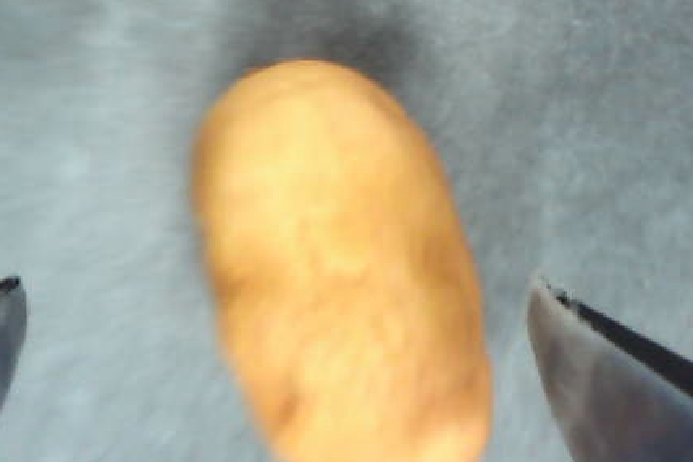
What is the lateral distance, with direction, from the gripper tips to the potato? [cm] Right 0.8 centimeters.
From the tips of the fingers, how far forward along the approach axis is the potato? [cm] 1.5 centimeters.
